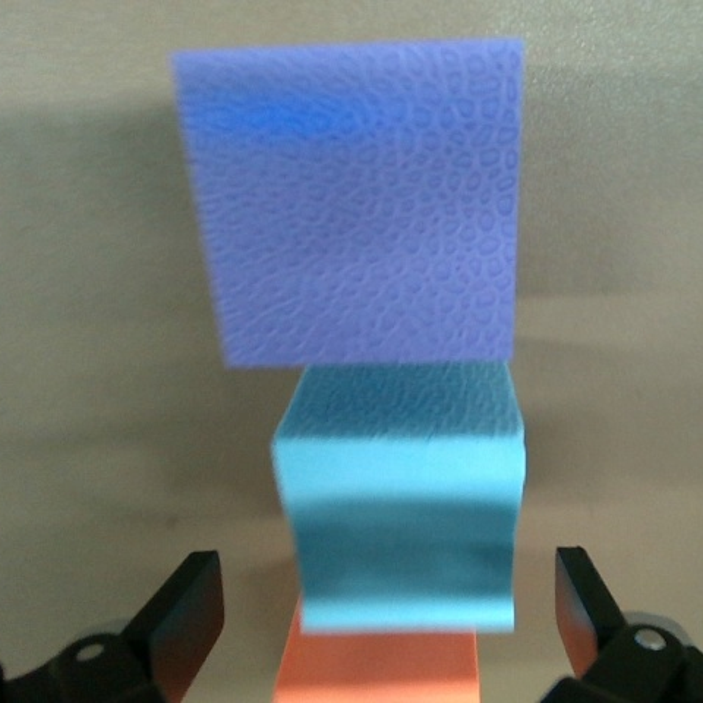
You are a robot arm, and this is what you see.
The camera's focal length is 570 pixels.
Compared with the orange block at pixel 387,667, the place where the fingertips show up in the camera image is higher.
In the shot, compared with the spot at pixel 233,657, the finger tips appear higher.
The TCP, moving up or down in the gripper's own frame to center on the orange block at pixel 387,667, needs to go 40 mm down.
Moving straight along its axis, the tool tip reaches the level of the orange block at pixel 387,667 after 9 mm.
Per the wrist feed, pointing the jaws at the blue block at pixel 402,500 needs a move up.
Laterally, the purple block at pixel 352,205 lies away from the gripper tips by 4 mm to the left.
